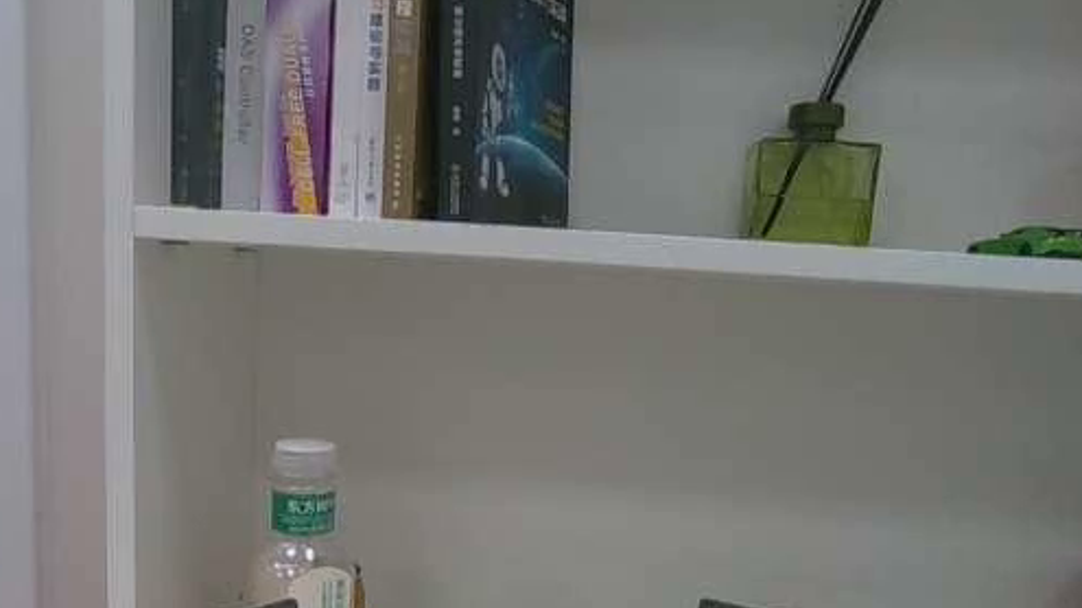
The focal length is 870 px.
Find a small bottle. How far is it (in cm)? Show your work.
Position in the image: (825, 204)
Endpoints: (750, 166), (878, 179)
Apparent size = sqrt((878 - 750)**2 + (179 - 166)**2) = 129 px
True size ~ 9.1 cm
Distance = focal length * true size / apparent size = 870 * 9.1 / 129 = 61.4 cm
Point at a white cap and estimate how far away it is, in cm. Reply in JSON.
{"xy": [318, 466], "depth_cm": 52.4}
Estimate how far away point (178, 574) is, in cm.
58.7
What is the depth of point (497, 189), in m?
0.547
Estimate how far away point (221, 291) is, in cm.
62.9
